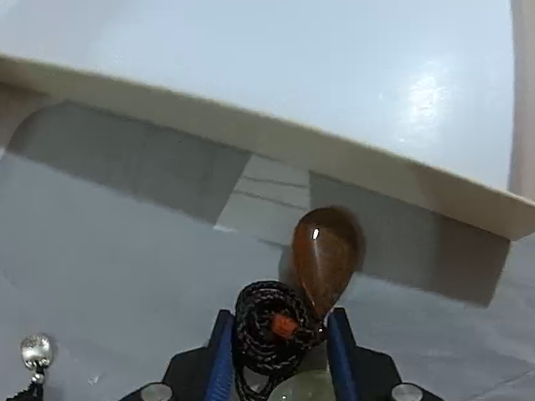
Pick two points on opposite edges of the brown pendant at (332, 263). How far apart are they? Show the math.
True span ≈ 2.3 cm
Edge pixels: (293, 263), (358, 263)
Span in pixels = 358 - 293 = 65 px
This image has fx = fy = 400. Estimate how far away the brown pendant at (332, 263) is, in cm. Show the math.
Depth = focal length · true span / span in pixels = 400 · 2.3 / 65 = 14.2 cm
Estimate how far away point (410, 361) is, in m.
0.132
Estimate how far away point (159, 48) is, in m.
0.172
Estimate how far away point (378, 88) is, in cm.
16.5
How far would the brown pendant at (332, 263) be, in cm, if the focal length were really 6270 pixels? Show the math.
Depth = focal length · true span / span in pixels = 6270 · 2.3 / 65 = 221.9 cm
